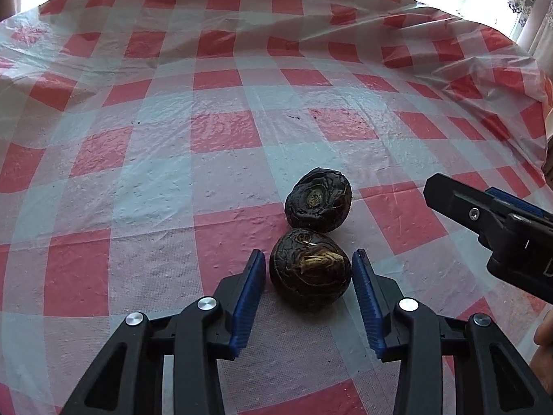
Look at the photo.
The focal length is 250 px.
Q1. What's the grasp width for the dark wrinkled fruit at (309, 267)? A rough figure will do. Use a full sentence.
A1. The width of the dark wrinkled fruit at (309, 267) is 4 cm.

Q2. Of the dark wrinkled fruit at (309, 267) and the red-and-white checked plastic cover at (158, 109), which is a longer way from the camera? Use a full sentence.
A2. As for the dark wrinkled fruit at (309, 267) and the red-and-white checked plastic cover at (158, 109), the farther away is the red-and-white checked plastic cover.

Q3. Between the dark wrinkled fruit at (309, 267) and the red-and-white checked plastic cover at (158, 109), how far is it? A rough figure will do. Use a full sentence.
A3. Taking depth into account, the red-and-white checked plastic cover at (158, 109) and the dark wrinkled fruit at (309, 267) are 21 cm apart.

